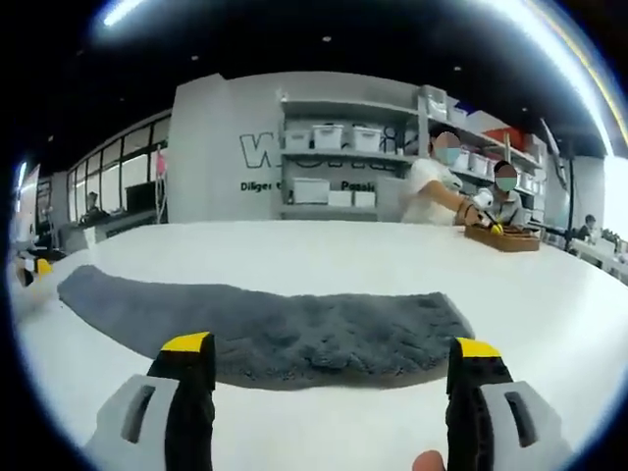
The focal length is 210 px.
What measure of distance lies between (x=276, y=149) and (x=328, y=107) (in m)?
0.85

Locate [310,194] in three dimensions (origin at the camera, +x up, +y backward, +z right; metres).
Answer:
(0.532, -2.177, -0.148)

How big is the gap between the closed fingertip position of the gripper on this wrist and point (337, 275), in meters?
0.26

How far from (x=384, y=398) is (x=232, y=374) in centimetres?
13.0

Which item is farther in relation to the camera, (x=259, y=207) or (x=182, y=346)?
(x=259, y=207)

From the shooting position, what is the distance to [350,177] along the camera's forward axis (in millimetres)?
2519

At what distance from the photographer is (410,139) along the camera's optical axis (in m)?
2.38

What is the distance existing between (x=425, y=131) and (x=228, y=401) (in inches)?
95.06

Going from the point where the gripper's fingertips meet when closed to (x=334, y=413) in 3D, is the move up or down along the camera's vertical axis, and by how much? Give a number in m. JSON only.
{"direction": "down", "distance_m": 0.074}

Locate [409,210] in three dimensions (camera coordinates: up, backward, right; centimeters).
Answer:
(20.1, -114.4, 50.2)

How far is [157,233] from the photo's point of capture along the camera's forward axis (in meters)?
0.71

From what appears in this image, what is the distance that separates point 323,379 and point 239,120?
2.89 m

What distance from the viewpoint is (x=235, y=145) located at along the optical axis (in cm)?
228.3

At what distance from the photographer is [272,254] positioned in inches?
19.15

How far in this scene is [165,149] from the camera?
2.02 m

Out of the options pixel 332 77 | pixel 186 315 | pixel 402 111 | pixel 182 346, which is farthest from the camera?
pixel 332 77

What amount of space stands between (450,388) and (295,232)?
699mm

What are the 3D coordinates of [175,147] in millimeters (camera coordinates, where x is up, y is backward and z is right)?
(1325, -2062, -2039)

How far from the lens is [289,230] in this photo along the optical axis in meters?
0.76

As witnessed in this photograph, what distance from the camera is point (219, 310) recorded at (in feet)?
0.57

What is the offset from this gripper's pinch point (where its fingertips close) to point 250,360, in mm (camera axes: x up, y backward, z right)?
(-39, -15, -71)

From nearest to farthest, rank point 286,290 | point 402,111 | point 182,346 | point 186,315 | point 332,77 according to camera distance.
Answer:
point 182,346 → point 186,315 → point 286,290 → point 402,111 → point 332,77

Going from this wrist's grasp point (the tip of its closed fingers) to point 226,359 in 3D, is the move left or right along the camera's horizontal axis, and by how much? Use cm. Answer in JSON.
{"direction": "left", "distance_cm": 9.4}

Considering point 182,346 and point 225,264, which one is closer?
point 182,346

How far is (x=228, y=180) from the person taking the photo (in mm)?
2388

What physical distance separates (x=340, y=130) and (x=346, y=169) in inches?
29.76
